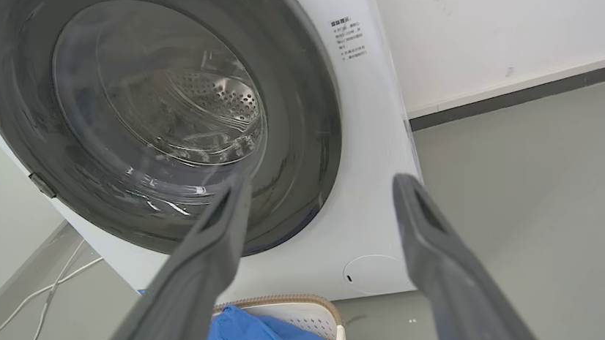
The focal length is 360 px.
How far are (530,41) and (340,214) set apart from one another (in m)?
0.783

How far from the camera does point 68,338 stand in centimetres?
98.0

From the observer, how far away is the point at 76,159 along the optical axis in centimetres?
56.5

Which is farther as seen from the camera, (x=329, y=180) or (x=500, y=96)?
(x=500, y=96)

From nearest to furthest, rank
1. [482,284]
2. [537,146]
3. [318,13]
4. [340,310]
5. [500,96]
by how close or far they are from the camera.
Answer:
[482,284]
[318,13]
[340,310]
[537,146]
[500,96]

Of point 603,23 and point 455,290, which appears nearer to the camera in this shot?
point 455,290

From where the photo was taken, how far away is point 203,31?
1.447ft

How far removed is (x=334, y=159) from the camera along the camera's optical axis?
1.470ft

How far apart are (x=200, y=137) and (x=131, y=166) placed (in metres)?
0.133

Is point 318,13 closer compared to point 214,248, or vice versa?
point 214,248

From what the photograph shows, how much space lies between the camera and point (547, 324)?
556mm

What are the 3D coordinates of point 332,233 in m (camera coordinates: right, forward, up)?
(0.049, 0.592, -0.104)

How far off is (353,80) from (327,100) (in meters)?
0.055

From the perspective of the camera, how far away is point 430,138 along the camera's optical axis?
1.085 meters

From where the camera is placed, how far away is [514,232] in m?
0.716

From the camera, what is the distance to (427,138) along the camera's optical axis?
1.090 metres

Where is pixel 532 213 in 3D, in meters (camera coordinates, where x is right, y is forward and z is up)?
(0.479, 0.734, -0.092)

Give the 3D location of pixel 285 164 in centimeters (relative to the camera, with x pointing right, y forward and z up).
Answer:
(-2.4, 48.1, 0.8)

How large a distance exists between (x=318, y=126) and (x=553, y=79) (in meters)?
0.894

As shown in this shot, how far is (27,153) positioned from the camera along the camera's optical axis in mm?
532

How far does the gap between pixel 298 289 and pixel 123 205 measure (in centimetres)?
34.4

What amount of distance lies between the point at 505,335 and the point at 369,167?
1.467 ft

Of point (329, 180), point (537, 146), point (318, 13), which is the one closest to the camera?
point (318, 13)
